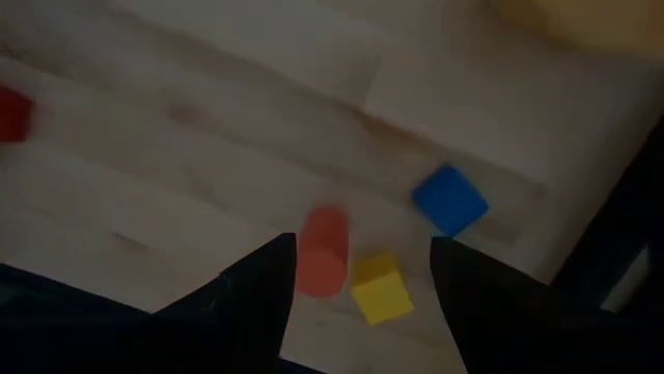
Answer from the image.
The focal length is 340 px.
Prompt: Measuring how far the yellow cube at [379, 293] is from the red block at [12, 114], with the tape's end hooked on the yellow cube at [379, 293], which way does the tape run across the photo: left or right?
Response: left

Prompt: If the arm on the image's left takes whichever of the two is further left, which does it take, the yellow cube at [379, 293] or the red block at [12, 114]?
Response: the red block

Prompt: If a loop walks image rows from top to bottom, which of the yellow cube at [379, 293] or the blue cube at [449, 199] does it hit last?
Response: the yellow cube

